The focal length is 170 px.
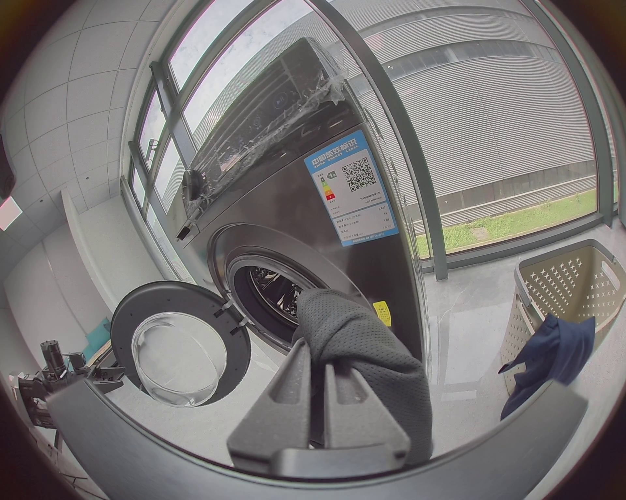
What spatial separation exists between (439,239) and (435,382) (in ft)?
2.055

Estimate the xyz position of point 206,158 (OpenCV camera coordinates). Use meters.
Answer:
(-0.175, -0.148, 0.227)

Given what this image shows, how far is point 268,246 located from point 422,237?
91.2cm

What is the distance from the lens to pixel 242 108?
16.2cm

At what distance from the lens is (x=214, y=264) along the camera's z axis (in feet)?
1.352

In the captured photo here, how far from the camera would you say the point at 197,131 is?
44.33 inches

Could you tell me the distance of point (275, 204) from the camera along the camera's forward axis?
0.705 feet

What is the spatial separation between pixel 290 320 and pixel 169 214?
0.497m

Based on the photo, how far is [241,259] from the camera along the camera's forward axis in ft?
1.079

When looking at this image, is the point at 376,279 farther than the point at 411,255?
Yes

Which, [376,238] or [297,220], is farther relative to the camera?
[297,220]

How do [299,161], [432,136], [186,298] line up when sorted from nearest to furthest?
1. [299,161]
2. [186,298]
3. [432,136]

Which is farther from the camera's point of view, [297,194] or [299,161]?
[297,194]

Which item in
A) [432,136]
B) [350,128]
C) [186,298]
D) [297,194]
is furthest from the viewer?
[432,136]

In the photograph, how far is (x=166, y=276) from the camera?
9.620 feet

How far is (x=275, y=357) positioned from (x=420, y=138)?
3.878 ft

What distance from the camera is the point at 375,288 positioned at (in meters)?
0.216

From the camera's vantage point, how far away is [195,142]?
47.26 inches

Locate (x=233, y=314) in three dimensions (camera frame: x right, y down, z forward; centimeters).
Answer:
(-24.8, 20.2, 47.1)

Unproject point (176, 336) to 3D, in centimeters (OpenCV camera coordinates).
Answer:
(-38.2, 24.4, 35.6)

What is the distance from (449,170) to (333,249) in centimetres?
90.0

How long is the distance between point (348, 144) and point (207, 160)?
0.225 m

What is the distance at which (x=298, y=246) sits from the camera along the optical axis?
24.1 centimetres
